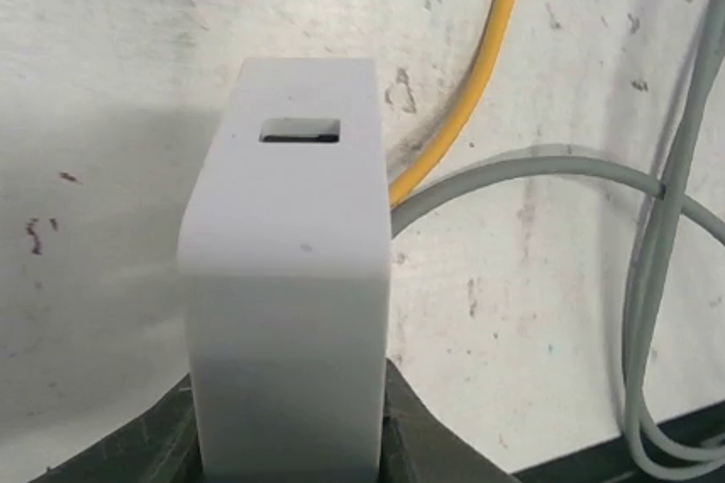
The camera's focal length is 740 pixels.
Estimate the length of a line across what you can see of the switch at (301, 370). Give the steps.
True size ≈ 2.2 cm
Edge pixels: (192, 370), (385, 370)
Size in pixels = 385 - 192 = 193 px
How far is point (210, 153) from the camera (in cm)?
9.0
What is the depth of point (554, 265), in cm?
28.6
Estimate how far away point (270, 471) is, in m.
0.092
